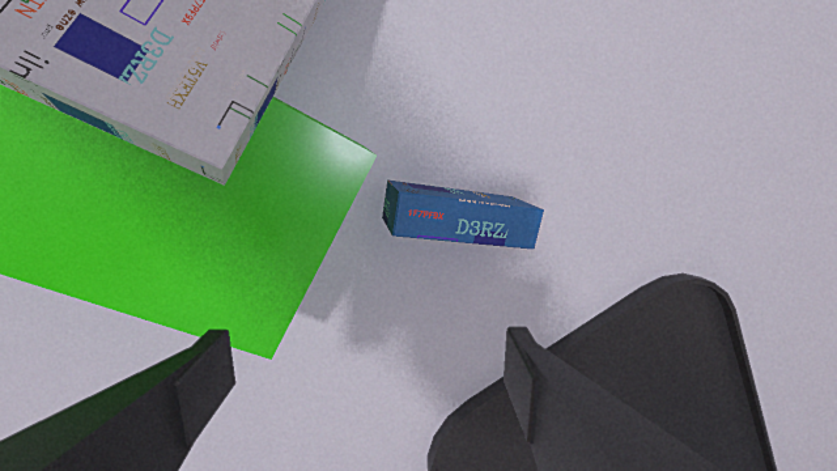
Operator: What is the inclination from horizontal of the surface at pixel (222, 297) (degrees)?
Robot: 0
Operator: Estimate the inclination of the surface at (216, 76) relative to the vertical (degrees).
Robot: 63
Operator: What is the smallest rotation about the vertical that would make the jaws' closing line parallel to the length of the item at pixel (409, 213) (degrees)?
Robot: 9
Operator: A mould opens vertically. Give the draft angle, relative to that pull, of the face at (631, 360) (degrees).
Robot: 90
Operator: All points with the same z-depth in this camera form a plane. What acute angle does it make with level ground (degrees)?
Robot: 21
